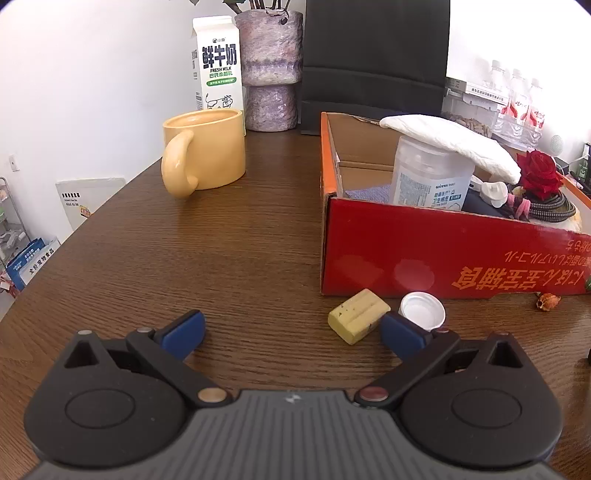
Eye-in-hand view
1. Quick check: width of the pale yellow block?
2.3cm
